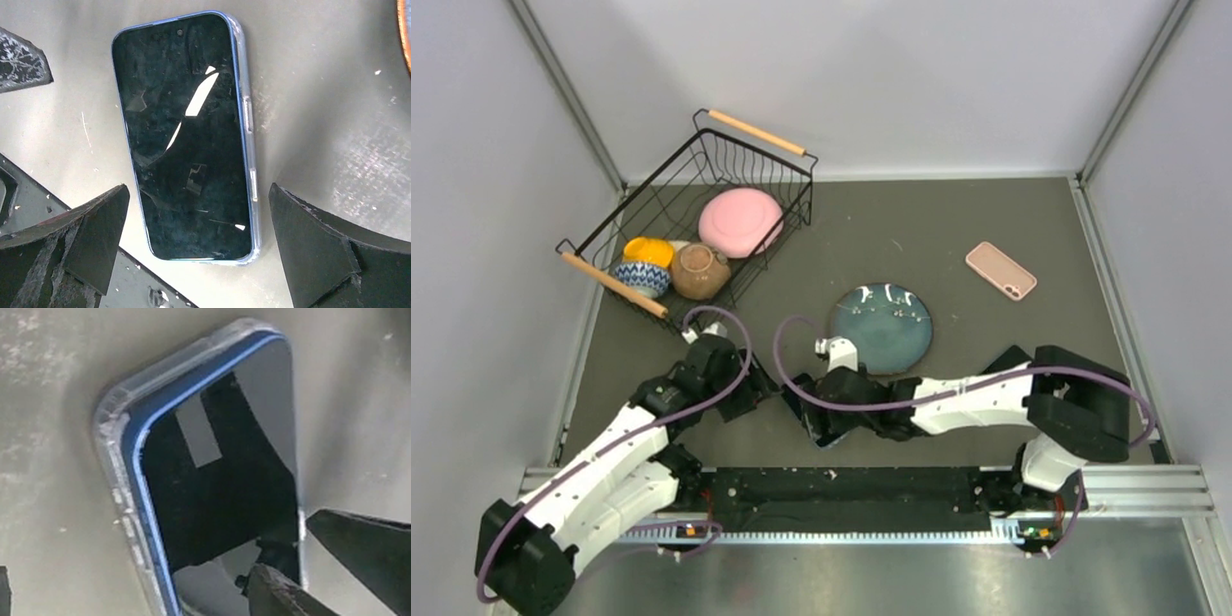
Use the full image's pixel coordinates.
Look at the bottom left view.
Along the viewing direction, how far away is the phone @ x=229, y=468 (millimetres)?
The phone @ x=229, y=468 lies at roughly 210 millimetres from the camera.
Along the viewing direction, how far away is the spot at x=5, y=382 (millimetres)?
The spot at x=5, y=382 lies at roughly 163 millimetres from the camera.
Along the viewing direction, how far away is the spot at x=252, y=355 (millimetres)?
The spot at x=252, y=355 lies at roughly 197 millimetres from the camera.
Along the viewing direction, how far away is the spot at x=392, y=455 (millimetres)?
The spot at x=392, y=455 lies at roughly 302 millimetres from the camera.
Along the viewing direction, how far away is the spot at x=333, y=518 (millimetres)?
The spot at x=333, y=518 lies at roughly 264 millimetres from the camera.
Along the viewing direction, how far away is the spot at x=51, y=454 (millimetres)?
The spot at x=51, y=454 lies at roughly 181 millimetres from the camera.
